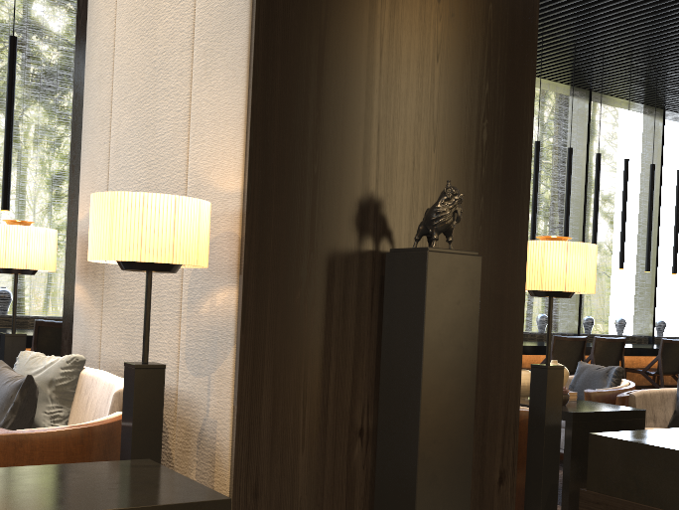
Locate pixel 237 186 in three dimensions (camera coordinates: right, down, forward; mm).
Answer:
(-343, -230, 2997)

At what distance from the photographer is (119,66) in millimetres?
4145

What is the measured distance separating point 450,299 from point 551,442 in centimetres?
114

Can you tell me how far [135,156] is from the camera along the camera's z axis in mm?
3885

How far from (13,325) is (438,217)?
8.02ft

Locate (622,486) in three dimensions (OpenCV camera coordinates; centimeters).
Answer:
(115, 94, 348)

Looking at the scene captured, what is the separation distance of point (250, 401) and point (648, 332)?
34.0ft

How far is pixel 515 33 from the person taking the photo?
3526 millimetres

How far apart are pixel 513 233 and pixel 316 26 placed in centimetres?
113

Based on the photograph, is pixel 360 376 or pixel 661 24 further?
pixel 661 24

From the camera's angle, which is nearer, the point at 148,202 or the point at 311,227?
the point at 148,202

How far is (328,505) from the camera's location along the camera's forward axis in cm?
301

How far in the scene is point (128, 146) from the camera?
397 centimetres

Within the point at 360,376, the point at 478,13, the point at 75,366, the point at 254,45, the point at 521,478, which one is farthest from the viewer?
the point at 521,478

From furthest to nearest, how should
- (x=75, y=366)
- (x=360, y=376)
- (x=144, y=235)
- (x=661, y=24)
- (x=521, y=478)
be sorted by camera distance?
1. (x=661, y=24)
2. (x=521, y=478)
3. (x=75, y=366)
4. (x=360, y=376)
5. (x=144, y=235)

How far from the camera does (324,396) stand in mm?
3013

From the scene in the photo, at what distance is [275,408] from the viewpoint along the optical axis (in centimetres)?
291

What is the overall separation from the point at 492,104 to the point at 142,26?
1.58 meters

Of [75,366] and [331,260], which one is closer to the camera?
[331,260]

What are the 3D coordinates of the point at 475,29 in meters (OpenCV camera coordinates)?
(0.52, -0.86, 3.41)

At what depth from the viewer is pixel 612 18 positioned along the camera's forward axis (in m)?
8.68

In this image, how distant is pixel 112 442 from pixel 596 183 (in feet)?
25.8

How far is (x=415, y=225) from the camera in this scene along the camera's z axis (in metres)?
3.24
